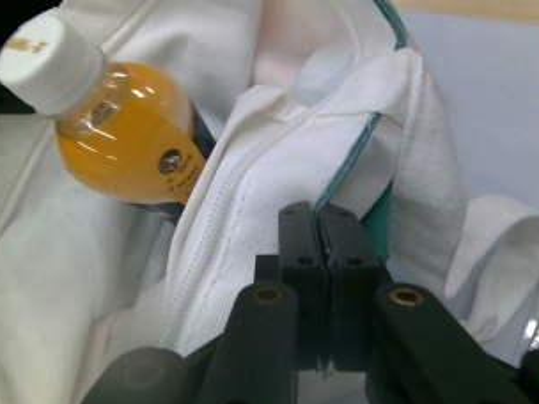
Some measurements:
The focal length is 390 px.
The span of the white cap from edge to edge is 1.2 in.
The real-world distance between the bottle at [135, 139] and the white cap at [48, 62] is approximately 1.4 in.
